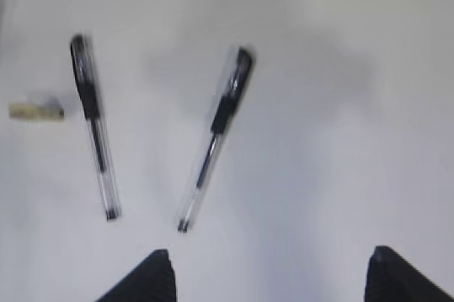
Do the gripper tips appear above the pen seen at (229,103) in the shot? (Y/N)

N

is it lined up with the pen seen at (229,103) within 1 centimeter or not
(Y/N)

N

